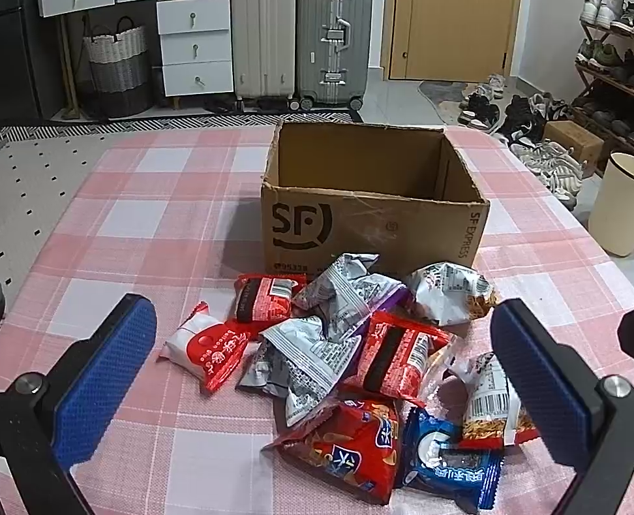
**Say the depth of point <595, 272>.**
42.1 centimetres

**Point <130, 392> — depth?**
30.2 centimetres

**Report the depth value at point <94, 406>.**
7.9 centimetres

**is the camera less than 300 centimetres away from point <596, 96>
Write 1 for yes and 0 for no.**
1

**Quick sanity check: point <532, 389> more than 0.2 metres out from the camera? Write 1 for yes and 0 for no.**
0

